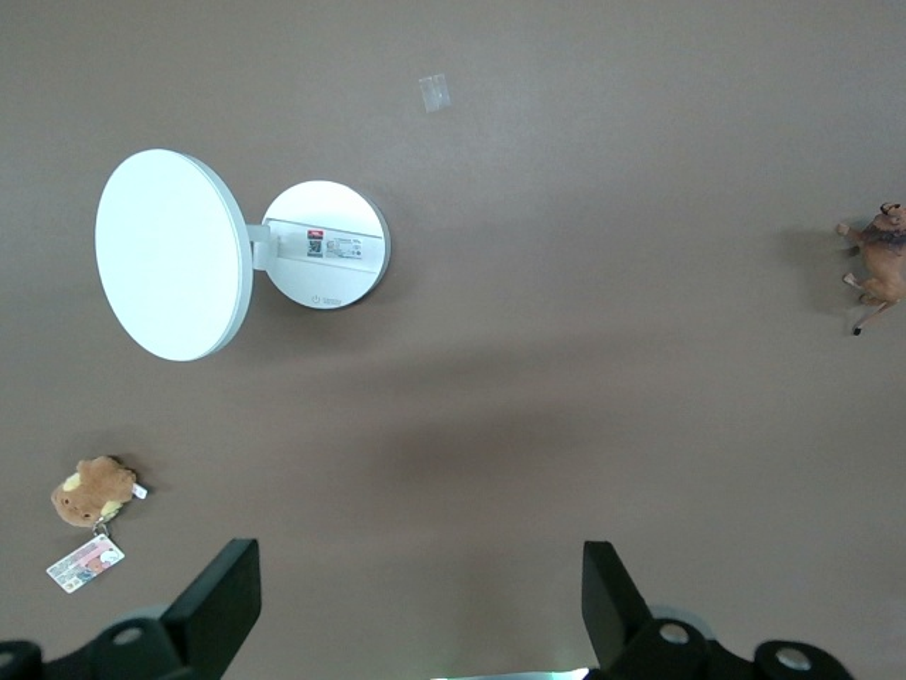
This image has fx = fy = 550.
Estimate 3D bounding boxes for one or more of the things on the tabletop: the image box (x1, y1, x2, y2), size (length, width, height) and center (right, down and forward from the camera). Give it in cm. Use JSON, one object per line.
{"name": "white round stand", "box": [95, 150, 389, 361], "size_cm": [14.0, 11.3, 25.9], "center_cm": [-13.6, -6.8, 41.5]}

